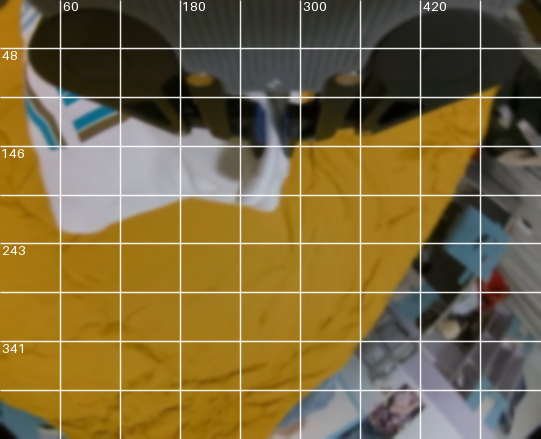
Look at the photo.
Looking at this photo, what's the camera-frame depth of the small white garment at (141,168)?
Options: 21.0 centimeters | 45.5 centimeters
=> 21.0 centimeters
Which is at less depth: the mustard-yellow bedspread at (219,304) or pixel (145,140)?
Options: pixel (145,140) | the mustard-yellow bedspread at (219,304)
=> pixel (145,140)
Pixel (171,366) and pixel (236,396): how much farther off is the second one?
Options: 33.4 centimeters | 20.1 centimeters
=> 33.4 centimeters
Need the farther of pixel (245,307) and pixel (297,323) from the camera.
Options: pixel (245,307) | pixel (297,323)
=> pixel (297,323)
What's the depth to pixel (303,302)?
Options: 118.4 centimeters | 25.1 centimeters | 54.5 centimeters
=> 54.5 centimeters
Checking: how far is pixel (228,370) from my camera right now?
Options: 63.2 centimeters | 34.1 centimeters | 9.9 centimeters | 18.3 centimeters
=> 63.2 centimeters
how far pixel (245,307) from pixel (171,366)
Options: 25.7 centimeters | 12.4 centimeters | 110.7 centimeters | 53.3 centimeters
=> 25.7 centimeters
